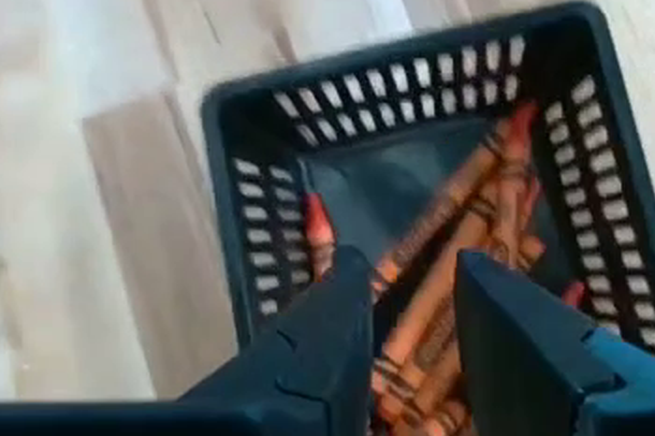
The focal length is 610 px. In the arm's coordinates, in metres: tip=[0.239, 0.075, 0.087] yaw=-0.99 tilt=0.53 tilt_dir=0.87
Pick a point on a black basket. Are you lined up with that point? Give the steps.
Black basket: pixel (365, 120)
Going straight down, the gripper lands at: (442, 265)
Gap right in the image: about -0.025 m
Gap up in the image: about 0.048 m
Image right, in the arm's axes = (cos(yaw), sin(yaw)) = (cos(-0.99), sin(-0.99)) = (0.549, -0.836)
Image up, in the arm's axes = (-sin(yaw), cos(yaw)) = (0.836, 0.549)
Move = gap right * image right + gap up * image up = -0.025 * (0.549, -0.836) + 0.048 * (0.836, 0.549) = (0.026, 0.047) m
Goal = tip + move = (0.239, 0.075) + (0.026, 0.047) = (0.265, 0.122) m
Distance to move = sqrt(0.026^2 + 0.047^2) = 0.054 m
Lined up (within 0.02 m)? 0.054 >= 0.02, so no
